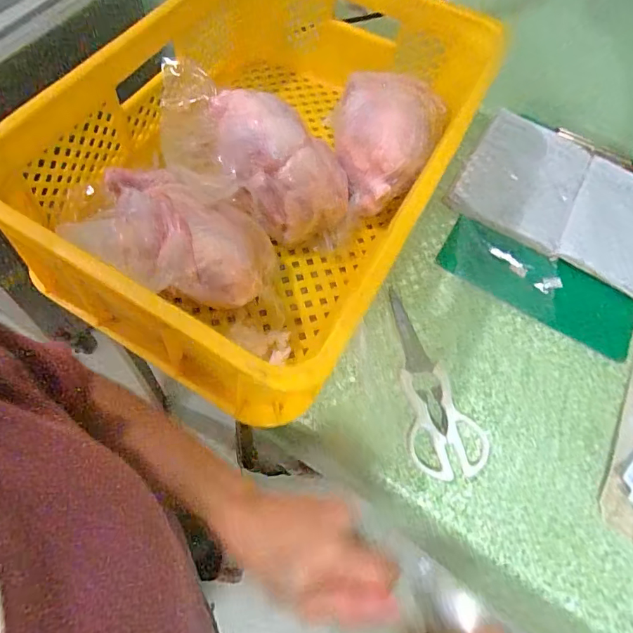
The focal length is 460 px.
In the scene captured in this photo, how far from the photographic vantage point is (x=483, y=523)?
452mm

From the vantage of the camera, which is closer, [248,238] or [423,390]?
[248,238]

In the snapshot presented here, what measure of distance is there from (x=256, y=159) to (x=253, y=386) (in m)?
0.243

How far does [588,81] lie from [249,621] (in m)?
1.152

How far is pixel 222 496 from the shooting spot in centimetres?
32.4

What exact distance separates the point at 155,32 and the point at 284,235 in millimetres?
259

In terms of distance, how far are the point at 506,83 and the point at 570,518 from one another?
56.7 cm

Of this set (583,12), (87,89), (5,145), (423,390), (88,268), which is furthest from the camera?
(583,12)

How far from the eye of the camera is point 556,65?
64.0 cm

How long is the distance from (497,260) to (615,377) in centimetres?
17.0

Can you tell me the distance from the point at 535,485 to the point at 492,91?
1.795 ft

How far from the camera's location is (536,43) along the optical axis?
0.617 meters

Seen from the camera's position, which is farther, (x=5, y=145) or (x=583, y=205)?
(x=583, y=205)

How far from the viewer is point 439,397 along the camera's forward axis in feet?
1.618

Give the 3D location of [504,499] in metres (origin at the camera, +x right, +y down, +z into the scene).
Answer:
(0.170, 0.166, 0.465)

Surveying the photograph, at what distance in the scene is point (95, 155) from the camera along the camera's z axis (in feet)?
1.516

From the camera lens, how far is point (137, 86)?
47.2 centimetres

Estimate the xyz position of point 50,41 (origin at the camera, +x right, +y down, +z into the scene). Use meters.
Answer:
(-0.388, -0.402, 0.595)

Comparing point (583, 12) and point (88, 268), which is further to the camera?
point (583, 12)

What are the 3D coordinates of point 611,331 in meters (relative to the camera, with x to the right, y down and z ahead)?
(0.323, 0.012, 0.557)

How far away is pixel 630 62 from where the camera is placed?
2.022 feet

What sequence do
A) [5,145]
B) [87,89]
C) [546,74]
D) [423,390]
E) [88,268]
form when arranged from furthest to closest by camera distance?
[546,74] > [423,390] > [87,89] > [5,145] > [88,268]

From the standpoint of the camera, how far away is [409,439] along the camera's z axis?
1.541 ft
